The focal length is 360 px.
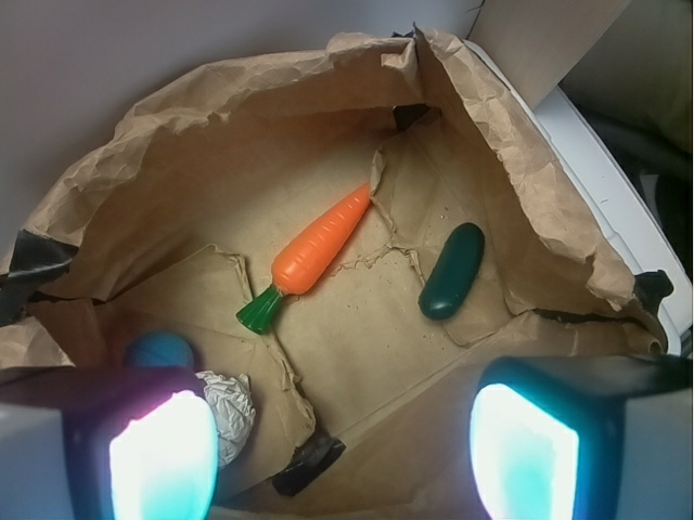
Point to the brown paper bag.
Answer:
[217,120]

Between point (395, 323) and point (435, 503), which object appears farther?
point (395, 323)

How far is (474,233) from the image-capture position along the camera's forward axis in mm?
219

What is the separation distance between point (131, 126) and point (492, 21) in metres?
0.23

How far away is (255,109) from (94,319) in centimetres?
15.3

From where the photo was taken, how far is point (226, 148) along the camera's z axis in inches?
8.14

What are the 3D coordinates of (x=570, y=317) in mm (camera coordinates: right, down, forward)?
(117, 26, 168)

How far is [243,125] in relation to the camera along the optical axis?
196 millimetres

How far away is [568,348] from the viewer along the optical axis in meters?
0.17

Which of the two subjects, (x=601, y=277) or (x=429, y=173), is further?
(x=429, y=173)

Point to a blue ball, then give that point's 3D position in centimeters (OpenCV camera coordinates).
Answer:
(159, 349), at (-9.6, 4.7, 19.9)

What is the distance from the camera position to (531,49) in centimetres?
21.2

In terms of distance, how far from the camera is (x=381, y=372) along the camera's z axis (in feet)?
0.74

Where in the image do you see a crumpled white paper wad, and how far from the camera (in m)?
(230, 394), 0.192 m

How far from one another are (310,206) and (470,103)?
0.13 metres

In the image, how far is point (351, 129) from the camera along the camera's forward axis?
9.12 inches

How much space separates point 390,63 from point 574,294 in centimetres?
12.6

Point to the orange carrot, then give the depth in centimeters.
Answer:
[321,239], 21.8 centimeters

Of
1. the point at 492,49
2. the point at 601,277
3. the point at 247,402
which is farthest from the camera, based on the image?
the point at 492,49

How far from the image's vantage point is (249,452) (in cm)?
21.1

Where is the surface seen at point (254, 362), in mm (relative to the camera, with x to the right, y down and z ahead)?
(-47, 60, 222)

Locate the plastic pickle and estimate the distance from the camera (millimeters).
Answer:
(453, 271), 206 millimeters
